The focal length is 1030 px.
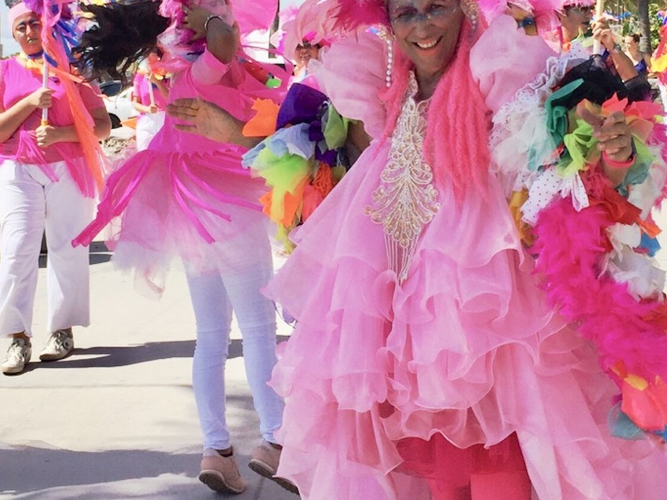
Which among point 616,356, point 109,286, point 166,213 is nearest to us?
point 616,356

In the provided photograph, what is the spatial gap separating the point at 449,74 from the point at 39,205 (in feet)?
12.6

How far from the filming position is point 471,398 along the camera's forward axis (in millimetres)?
2281

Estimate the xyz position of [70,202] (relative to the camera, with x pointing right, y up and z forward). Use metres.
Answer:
(-1.50, 0.28, 5.92)

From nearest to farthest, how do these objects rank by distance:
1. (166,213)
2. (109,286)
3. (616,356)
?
1. (616,356)
2. (166,213)
3. (109,286)

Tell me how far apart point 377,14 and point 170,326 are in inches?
172

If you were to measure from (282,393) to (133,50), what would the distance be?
1.70 m

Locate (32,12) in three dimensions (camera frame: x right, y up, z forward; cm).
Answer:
(-151, 119, 508)

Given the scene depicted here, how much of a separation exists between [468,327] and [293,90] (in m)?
0.90

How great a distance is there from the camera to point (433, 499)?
278cm

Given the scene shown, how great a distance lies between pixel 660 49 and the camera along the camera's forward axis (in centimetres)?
563

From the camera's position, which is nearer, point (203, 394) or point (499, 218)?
point (499, 218)

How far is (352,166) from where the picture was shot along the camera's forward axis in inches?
105

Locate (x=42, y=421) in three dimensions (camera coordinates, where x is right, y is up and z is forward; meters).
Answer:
(-1.35, -0.79, 4.93)

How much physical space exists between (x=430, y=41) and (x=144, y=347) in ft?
13.4

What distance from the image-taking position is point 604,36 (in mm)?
7483

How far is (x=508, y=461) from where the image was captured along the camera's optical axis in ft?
7.93

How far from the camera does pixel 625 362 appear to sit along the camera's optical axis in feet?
7.29

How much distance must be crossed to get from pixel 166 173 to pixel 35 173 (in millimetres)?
2165

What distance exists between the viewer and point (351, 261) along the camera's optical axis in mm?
2443

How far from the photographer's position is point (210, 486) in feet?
13.0

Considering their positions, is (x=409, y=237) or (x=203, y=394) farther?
(x=203, y=394)

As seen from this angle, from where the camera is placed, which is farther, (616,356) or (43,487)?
(43,487)
